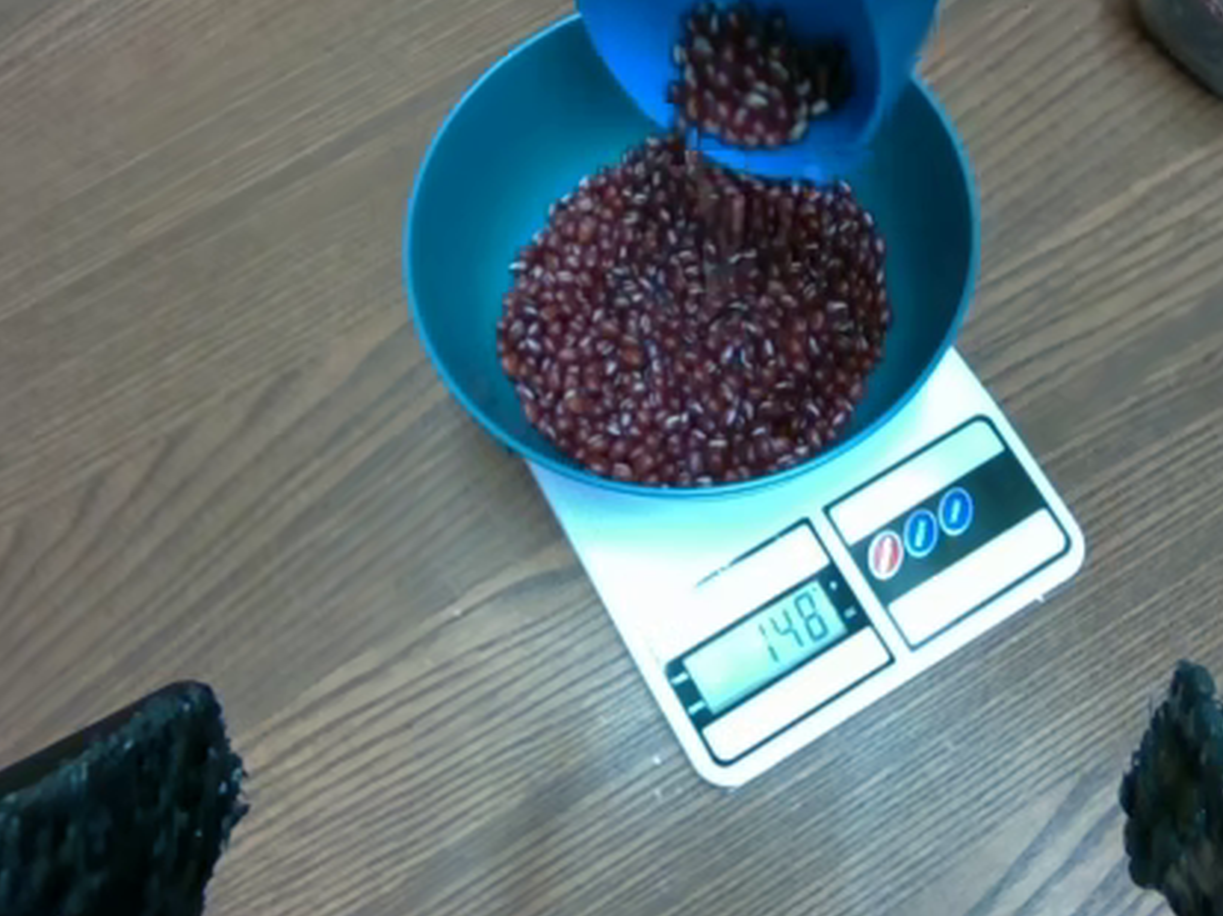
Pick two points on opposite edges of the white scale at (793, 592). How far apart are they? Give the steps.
Real span ≈ 15.1 cm
Edge pixels: (622, 635), (1003, 421)
Span in the image = √((1003 − 622)² + (635 − 421)²) = 437 px
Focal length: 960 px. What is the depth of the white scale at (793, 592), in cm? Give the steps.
Distance = focal length × real span / span in the image = 960 × 15.1 / 437 = 33.2 cm
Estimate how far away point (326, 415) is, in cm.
37.4
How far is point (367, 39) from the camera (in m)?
0.440
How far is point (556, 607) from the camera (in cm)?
34.3
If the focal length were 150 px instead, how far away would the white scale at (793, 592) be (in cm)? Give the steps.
Distance = focal length × real span / span in the image = 150 × 15.1 / 437 = 5.2 cm
